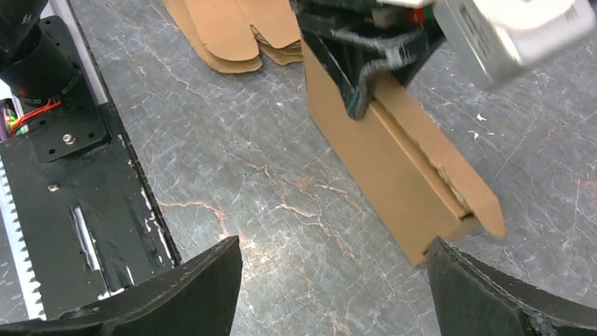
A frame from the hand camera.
the cardboard at (x=429, y=196) approach depth from the jaw tips (centimetres): 7.7
the cardboard at (x=429, y=196) sideways distance from gripper (centimetres; count right as positive): 6.2
